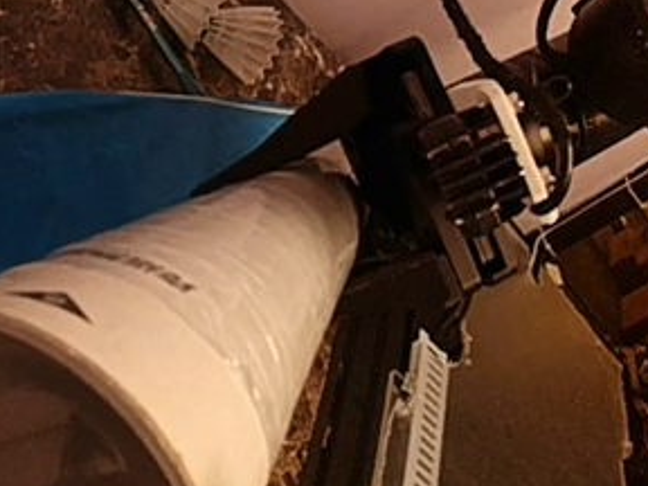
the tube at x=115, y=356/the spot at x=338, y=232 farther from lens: spot at x=338, y=232
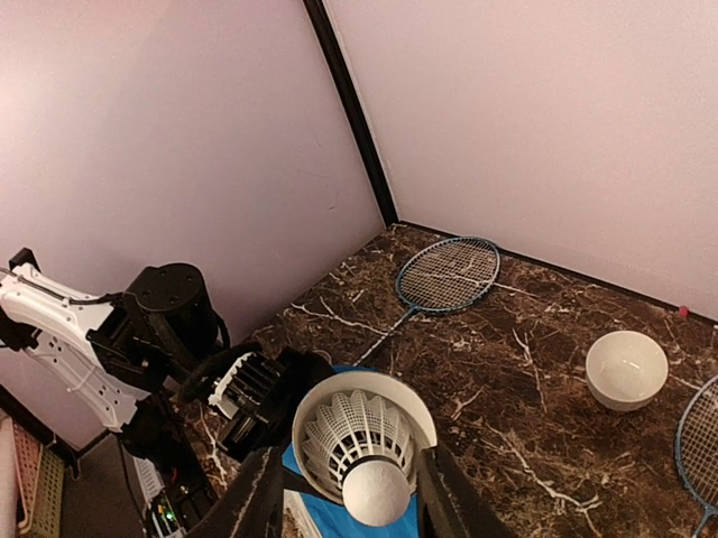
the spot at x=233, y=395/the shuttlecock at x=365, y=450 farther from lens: spot at x=233, y=395
